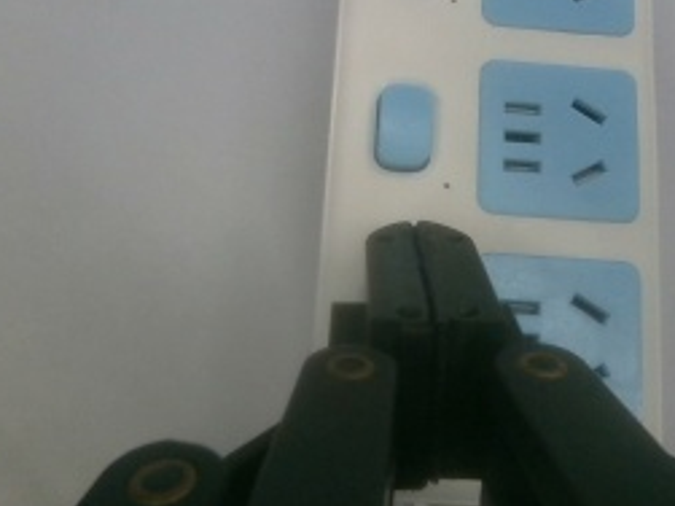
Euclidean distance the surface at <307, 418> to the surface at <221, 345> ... 8.4 cm
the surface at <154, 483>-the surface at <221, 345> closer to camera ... the surface at <154, 483>
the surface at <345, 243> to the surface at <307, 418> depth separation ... 5.4 cm
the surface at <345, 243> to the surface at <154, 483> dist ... 6.7 cm
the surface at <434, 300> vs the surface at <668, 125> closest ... the surface at <434, 300>
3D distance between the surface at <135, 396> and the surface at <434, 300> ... 9.2 cm
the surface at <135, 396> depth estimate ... 14.2 cm
